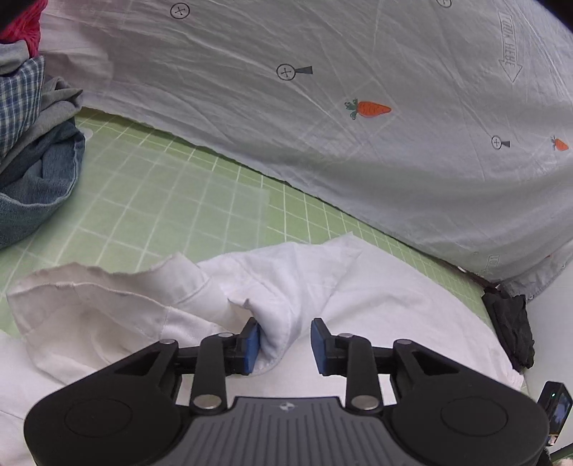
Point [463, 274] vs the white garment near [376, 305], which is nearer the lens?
white garment near [376, 305]

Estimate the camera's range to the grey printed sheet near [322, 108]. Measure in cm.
36.4

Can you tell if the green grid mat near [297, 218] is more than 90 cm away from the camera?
no

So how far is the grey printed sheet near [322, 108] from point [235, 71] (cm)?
14.6

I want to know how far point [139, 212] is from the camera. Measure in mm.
246

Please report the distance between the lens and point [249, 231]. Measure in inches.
12.3

